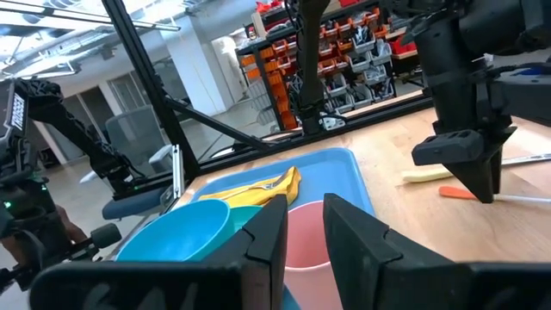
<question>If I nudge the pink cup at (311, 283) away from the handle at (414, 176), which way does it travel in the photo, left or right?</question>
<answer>Left</answer>
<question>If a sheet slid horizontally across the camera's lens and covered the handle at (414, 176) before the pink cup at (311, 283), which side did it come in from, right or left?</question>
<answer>Right</answer>
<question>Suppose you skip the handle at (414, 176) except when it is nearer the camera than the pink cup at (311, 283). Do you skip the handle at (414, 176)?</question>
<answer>Yes</answer>
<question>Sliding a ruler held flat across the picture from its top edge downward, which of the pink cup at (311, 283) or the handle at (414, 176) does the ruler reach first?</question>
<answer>The handle</answer>
